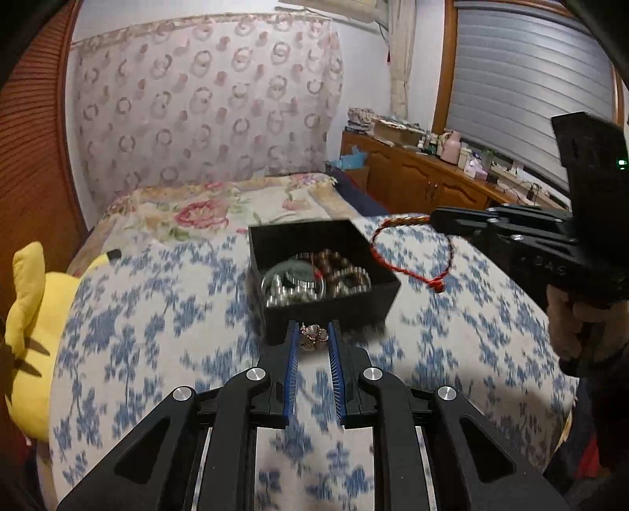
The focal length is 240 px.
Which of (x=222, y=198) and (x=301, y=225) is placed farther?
(x=222, y=198)

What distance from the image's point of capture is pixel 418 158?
4.713 ft

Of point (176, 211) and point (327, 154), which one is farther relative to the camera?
point (327, 154)

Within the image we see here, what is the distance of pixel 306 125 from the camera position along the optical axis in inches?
74.19

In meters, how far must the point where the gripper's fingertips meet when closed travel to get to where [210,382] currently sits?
0.12

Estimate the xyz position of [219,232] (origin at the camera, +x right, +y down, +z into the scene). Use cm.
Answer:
(-36.7, -13.3, 87.6)

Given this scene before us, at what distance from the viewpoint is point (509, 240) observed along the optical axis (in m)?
0.10

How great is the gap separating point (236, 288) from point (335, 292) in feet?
0.37

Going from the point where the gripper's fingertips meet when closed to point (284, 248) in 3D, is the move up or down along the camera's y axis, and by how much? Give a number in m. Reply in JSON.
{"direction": "up", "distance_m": 0.058}

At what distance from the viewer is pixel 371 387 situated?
73 millimetres

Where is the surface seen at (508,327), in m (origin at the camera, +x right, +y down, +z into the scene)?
(0.273, 0.084, 0.251)

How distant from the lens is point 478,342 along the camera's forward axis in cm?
23.3

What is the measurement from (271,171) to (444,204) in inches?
58.11

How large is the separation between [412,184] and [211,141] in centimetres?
159.2

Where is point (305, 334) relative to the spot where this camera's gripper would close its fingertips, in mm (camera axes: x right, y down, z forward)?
(-5, 2, 0)

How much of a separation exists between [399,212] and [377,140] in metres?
0.64

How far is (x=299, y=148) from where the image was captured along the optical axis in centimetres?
200.1

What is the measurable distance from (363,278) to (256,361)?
0.14 m

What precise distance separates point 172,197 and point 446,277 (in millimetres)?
1286

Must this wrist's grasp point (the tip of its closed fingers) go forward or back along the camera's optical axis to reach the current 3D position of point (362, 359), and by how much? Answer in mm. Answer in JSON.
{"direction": "back", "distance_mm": 40}

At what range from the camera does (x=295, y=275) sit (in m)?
0.27

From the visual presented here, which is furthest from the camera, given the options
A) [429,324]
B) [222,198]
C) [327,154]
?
[327,154]

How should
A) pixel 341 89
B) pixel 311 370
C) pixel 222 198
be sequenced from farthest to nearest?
pixel 341 89 → pixel 222 198 → pixel 311 370

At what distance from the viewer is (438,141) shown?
1.53 m

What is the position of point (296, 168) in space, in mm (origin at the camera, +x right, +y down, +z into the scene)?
(-171, -920, 2114)

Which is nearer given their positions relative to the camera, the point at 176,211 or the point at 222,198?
the point at 176,211

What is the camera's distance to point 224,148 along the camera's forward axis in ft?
5.70
